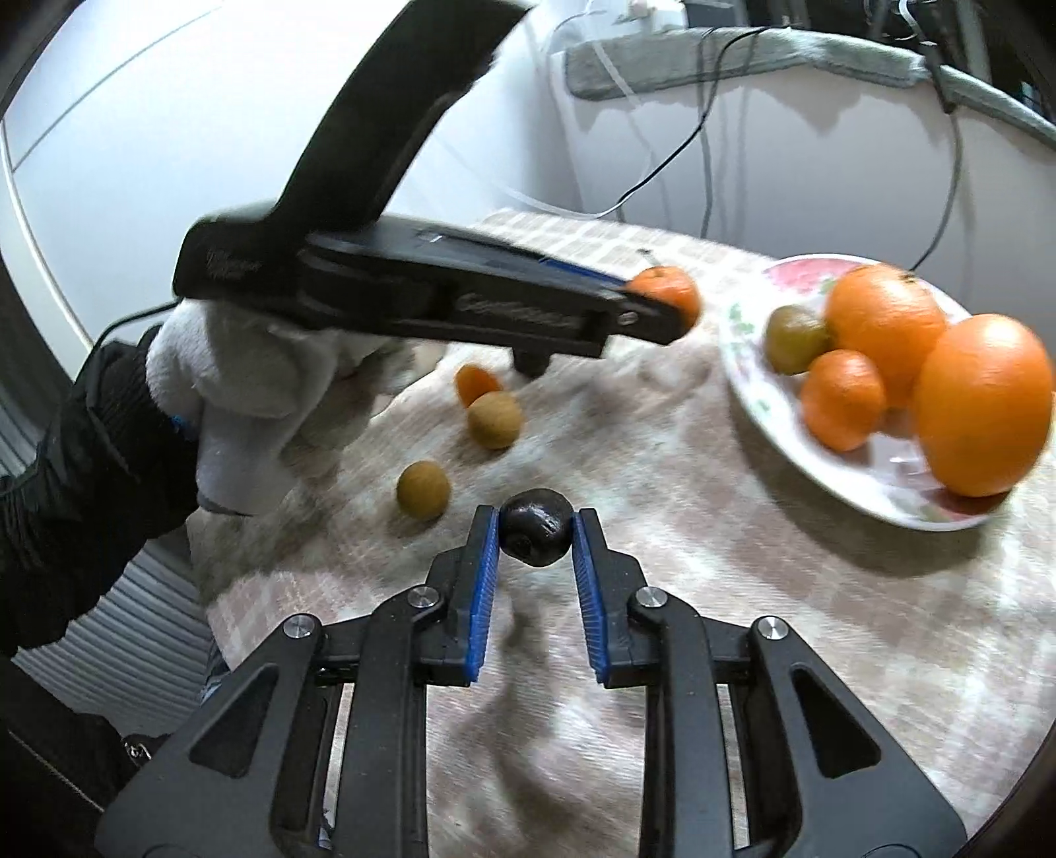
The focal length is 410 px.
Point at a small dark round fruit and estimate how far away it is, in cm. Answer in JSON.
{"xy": [536, 517], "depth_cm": 11.3}
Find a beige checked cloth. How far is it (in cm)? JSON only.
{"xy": [668, 472], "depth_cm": 16.5}
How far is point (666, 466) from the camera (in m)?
0.168
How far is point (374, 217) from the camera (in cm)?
9.3
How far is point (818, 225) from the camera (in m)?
0.315
